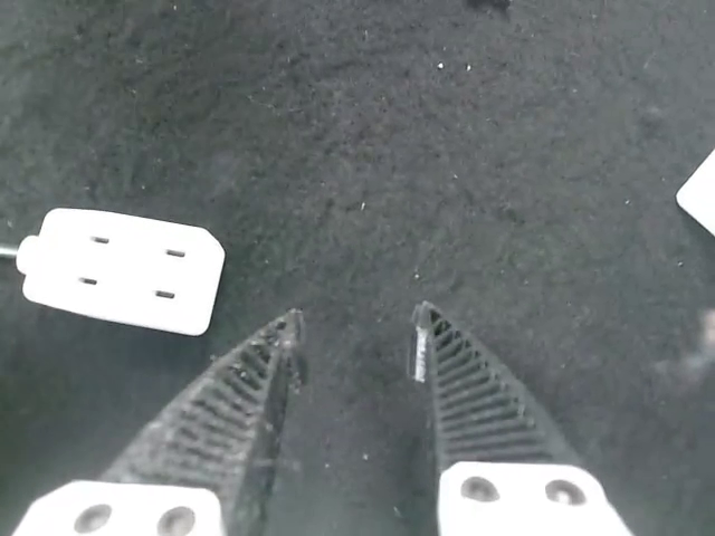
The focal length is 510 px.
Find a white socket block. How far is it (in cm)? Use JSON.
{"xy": [121, 271], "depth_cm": 14.3}
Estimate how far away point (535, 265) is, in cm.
16.9
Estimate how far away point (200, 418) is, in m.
0.092
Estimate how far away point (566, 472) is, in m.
0.080
